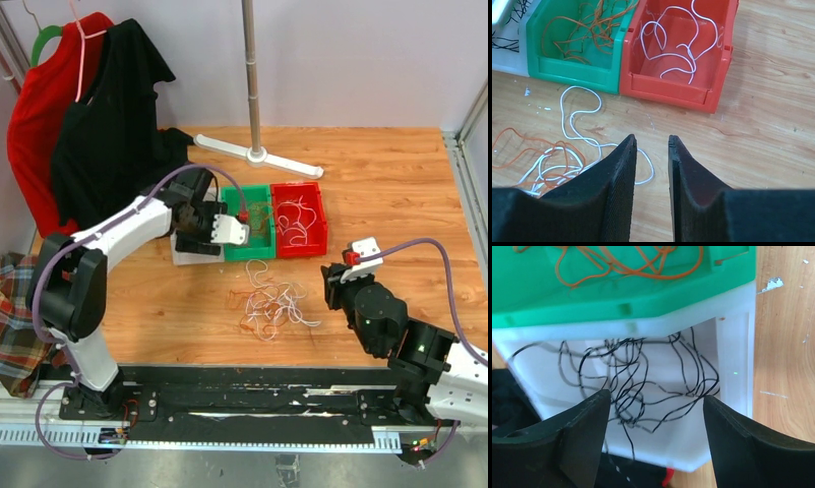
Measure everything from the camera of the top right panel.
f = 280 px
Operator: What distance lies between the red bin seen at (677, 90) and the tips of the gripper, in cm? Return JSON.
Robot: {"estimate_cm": 18.7}
